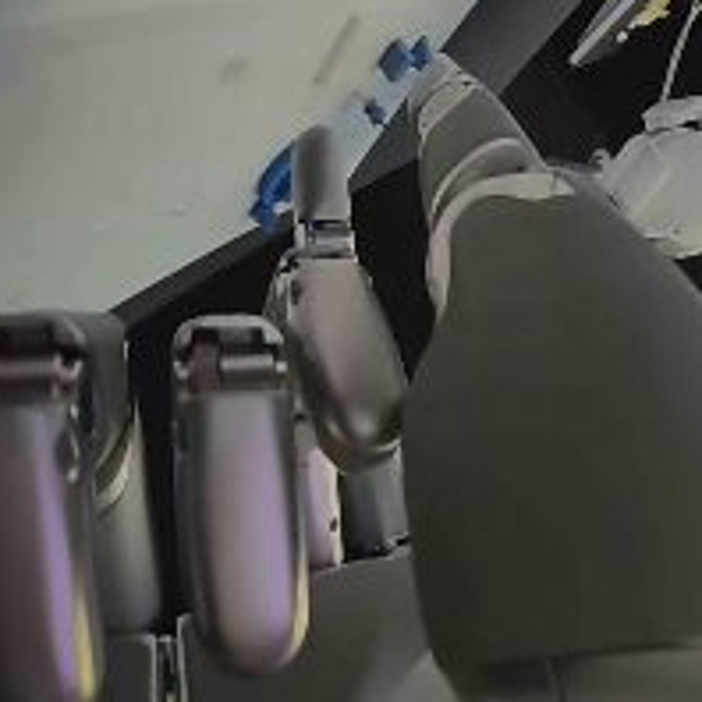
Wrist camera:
Prompt: Which is nearest the camera out of the spot at pixel <324, 86> and the spot at pixel <593, 108>?
Response: the spot at pixel <324, 86>

Prompt: Please report the distance between the lens and the spot at pixel <253, 164>.
Response: around 33 centimeters

Prompt: Compute the depth of the spot at pixel <171, 140> in camera coordinates.
Response: around 23 centimeters

Prompt: Depth check: is the spot at pixel <44, 147> in front of the spot at pixel <175, 257> from the camera's point of view?
Response: yes

Prompt: What's the depth of the spot at pixel <33, 242> in this frame?
Response: around 21 centimeters

Prompt: Between the spot at pixel <175, 257> and the spot at pixel <253, 164>, what's the distance?
Response: around 9 centimeters

Prompt: Estimate the distance that separates the spot at pixel <33, 242> and the spot at pixel <324, 86>.
Response: around 19 centimeters

